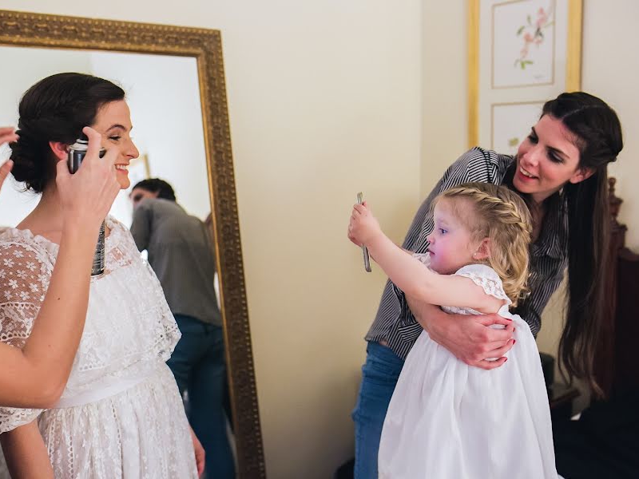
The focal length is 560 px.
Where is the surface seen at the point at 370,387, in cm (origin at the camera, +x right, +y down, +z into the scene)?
(14, 40, 152)

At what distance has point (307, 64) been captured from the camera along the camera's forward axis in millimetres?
2013

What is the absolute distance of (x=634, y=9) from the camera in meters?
1.88

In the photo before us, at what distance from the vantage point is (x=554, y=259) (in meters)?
1.54

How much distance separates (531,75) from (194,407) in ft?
5.49

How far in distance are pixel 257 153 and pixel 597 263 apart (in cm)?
109

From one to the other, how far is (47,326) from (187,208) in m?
0.89

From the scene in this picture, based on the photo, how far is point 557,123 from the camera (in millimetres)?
1421

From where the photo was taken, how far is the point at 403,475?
122cm

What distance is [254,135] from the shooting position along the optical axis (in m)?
1.91

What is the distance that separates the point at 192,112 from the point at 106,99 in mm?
510

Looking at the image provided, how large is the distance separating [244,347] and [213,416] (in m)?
0.23

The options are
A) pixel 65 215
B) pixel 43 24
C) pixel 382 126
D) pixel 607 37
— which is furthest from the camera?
pixel 382 126

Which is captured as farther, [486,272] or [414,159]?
[414,159]

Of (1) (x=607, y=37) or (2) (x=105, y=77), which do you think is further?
(1) (x=607, y=37)

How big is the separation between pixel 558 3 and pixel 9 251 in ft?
6.36

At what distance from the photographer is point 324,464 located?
2.29 metres

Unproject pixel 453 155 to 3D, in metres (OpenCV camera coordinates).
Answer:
(0.56, -0.35, 2.39)

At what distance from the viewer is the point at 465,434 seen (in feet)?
4.04

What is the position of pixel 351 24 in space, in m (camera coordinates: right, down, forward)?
(0.12, -0.81, 2.12)

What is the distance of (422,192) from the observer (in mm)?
2490

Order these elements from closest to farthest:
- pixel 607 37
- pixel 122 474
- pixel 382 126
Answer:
pixel 122 474 → pixel 607 37 → pixel 382 126

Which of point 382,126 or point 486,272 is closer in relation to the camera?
point 486,272
